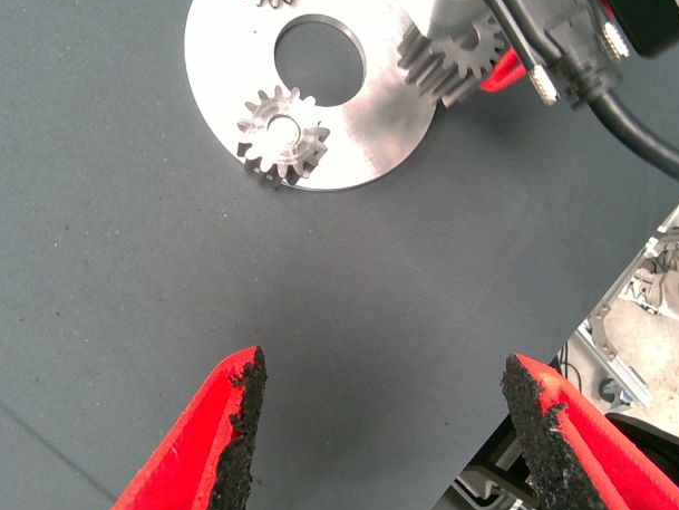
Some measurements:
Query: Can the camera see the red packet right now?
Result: no
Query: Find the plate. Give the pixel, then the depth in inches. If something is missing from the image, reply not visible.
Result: (225, 57), 8.7 inches
